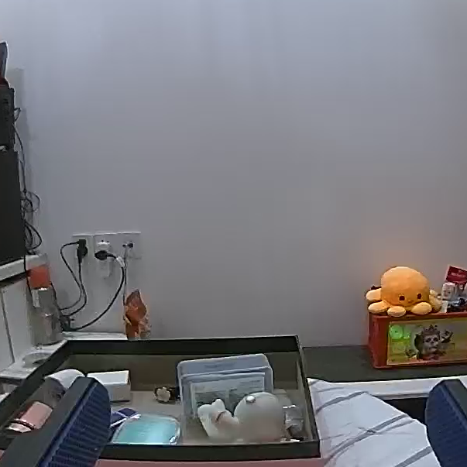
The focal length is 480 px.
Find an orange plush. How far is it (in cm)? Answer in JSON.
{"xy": [405, 290], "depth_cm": 128.5}
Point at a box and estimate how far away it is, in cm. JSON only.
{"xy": [435, 339], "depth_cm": 128.8}
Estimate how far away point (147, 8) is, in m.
1.402
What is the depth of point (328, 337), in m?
1.530
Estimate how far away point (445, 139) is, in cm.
140.6
